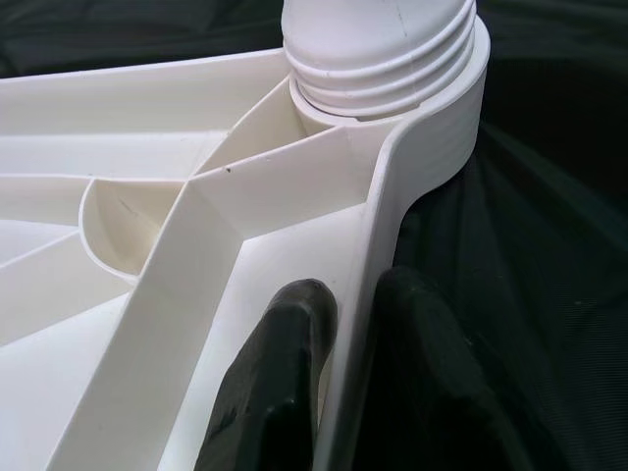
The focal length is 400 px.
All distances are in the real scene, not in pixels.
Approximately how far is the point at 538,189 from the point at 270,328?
0.322 ft

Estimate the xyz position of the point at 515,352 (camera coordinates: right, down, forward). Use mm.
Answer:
(50, 29, 100)

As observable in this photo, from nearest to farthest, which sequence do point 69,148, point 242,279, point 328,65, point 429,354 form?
point 429,354, point 328,65, point 242,279, point 69,148

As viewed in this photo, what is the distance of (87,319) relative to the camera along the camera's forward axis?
0.494ft

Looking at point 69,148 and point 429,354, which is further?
point 69,148

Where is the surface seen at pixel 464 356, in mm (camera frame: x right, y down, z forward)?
(23, 19, 63)

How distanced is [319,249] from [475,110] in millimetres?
65

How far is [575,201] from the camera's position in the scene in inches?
4.64

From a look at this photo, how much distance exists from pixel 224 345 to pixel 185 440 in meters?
0.029

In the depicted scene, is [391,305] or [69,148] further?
[69,148]

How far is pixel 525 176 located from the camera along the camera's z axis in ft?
0.420

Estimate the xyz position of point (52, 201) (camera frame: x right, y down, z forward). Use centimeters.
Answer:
(-11.3, -1.5, 17.0)

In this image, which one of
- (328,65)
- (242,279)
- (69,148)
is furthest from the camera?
(69,148)

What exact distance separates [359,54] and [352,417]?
8.4 cm

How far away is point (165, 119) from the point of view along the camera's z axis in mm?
197

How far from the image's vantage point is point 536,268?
111mm

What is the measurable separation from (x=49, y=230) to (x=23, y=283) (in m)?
0.044

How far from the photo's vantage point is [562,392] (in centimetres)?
9.1

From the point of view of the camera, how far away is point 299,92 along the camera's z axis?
0.415ft

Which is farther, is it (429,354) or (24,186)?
(24,186)

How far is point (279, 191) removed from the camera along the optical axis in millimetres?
133

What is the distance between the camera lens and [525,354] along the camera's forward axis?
0.099 metres

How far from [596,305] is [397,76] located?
76 millimetres
